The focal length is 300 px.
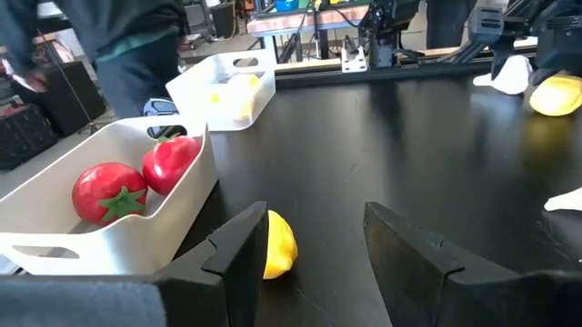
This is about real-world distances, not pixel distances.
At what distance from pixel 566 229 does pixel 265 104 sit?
1.458 feet

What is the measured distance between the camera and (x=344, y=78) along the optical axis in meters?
0.594

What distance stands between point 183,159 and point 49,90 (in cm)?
317.7

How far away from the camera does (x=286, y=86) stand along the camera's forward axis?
0.620 meters

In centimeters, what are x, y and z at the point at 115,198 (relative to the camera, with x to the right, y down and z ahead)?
(-17.8, 3.2, 29.2)

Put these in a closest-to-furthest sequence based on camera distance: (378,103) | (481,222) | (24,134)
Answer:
(481,222) → (378,103) → (24,134)

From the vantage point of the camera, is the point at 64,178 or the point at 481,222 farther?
the point at 64,178

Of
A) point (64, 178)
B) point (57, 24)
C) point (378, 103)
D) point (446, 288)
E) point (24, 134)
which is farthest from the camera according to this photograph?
point (57, 24)

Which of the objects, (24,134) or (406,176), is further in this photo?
(24,134)

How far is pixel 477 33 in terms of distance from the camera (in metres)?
0.369

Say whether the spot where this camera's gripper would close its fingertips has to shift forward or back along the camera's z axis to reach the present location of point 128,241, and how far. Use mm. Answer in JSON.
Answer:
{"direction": "forward", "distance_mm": 113}

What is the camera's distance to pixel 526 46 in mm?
571

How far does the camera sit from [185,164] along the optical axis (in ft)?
1.055

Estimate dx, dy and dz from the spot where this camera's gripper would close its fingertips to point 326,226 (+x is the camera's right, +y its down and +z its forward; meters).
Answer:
(0.022, 0.039, 0.173)

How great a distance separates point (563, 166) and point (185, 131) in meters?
0.425

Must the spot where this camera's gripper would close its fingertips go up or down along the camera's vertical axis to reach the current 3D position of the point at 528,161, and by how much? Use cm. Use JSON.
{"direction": "up", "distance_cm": 2.5}

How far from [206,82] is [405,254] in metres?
0.557

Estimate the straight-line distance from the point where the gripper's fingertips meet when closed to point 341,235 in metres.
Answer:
0.172

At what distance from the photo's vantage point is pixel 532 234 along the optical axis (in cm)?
24.2

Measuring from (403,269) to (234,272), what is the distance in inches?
1.73

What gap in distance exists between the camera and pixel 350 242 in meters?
0.264

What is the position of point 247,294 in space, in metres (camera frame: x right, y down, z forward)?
(-0.012, 0.033, 0.076)

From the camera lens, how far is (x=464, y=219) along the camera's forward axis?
26.6cm

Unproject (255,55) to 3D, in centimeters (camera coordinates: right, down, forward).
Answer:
(-7.4, -22.3, 59.3)

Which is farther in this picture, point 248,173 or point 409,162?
point 248,173

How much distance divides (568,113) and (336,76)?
1.200 ft

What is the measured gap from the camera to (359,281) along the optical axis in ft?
0.755
